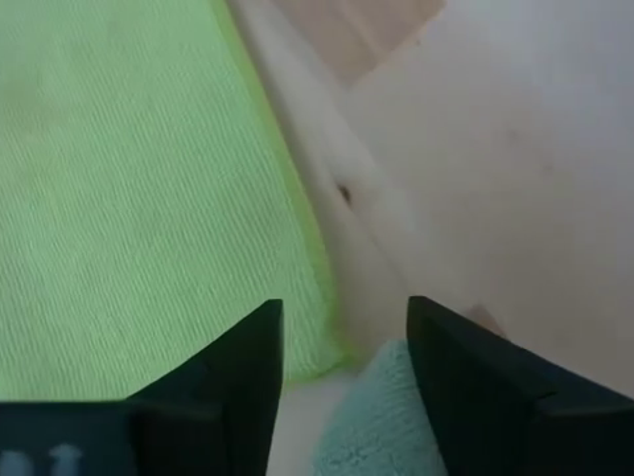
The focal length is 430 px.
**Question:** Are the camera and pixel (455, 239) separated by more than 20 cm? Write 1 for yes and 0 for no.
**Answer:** 0

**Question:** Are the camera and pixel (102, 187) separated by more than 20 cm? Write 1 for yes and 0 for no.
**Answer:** 0

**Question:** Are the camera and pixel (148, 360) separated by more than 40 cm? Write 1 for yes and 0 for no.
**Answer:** 0

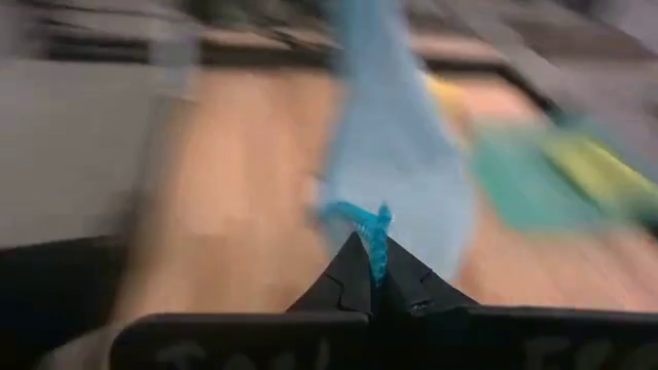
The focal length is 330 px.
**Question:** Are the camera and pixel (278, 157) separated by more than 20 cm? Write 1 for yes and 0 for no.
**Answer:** 1

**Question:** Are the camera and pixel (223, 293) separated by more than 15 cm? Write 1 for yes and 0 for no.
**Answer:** 1

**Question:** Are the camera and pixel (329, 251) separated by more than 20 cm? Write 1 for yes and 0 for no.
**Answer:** 1

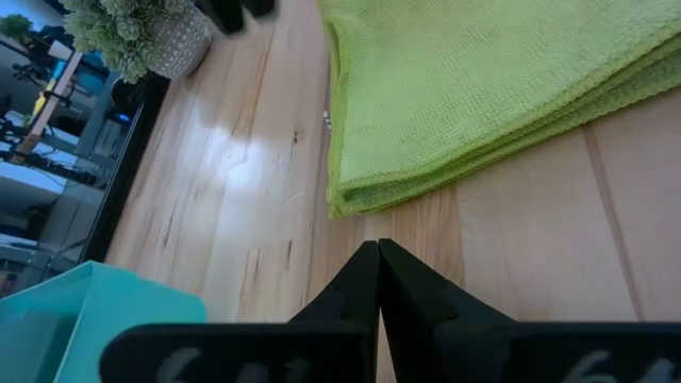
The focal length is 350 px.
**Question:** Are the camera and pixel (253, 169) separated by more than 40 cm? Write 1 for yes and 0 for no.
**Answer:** 0

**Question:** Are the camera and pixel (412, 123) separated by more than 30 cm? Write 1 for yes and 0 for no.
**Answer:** 0

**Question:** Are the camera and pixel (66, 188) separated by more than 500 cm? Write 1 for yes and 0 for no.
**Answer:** 0

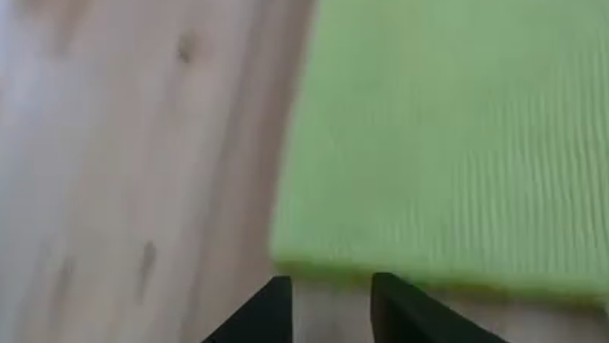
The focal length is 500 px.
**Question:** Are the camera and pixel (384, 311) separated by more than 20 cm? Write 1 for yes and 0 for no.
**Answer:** 0

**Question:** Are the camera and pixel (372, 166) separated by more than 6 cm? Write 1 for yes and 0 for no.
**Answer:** 1

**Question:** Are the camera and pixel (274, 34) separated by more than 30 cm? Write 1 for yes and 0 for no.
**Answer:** 0

